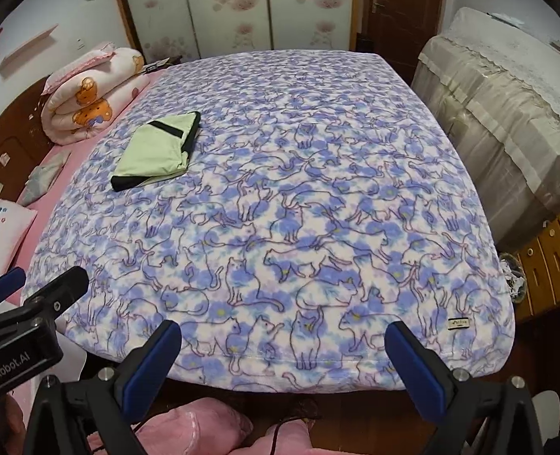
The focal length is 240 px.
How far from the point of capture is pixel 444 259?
1.476 feet

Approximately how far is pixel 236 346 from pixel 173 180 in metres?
0.475

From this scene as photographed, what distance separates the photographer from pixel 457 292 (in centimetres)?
40.4

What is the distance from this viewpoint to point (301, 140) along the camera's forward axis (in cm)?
68.6

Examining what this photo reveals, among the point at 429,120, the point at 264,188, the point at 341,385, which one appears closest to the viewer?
the point at 341,385

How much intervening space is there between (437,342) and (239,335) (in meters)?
0.387

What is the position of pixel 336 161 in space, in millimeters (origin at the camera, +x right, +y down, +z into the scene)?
(151, -180, 631)

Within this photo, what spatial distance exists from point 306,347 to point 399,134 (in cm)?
69.6

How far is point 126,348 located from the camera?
0.391 m

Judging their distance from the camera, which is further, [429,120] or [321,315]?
[429,120]

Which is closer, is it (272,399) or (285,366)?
(285,366)

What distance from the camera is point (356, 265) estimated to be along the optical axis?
464 millimetres

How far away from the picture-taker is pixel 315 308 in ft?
1.383

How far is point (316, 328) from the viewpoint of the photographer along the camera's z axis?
1.316 feet

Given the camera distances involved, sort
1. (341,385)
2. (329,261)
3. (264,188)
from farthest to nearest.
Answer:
1. (264,188)
2. (329,261)
3. (341,385)

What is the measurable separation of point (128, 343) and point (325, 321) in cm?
41.0

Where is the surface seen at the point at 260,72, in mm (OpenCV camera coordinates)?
(-104, -812, 1078)

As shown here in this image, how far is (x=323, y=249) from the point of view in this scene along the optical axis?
48.6 centimetres

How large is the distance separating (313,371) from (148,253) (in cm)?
43.6

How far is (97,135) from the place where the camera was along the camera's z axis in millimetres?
953

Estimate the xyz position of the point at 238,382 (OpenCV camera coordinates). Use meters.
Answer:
(-0.076, 0.274, 0.366)

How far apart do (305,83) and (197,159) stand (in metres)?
0.635

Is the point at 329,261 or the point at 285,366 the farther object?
the point at 329,261
